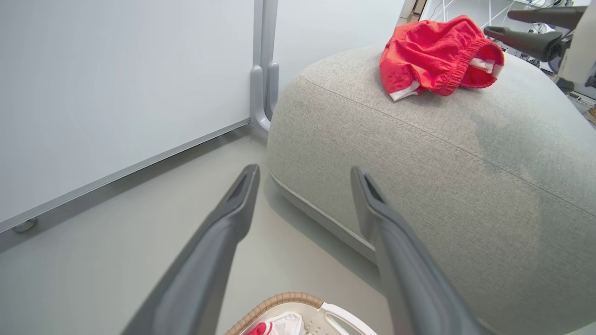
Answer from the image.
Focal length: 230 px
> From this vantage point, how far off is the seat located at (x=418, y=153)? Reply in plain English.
Around 11.4 inches.
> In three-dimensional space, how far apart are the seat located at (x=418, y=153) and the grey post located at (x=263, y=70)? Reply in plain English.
About 20.6 inches.
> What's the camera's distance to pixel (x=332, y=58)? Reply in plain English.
Estimated at 16.6 inches.
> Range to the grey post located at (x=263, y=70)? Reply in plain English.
I'd say 26.2 inches.
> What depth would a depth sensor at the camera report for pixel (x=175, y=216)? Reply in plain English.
I'd say 19.6 inches.
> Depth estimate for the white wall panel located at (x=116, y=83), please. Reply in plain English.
Roughly 15.5 inches from the viewpoint.
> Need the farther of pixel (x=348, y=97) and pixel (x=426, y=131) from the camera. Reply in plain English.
It's pixel (x=348, y=97).
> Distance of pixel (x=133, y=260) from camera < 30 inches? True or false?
true
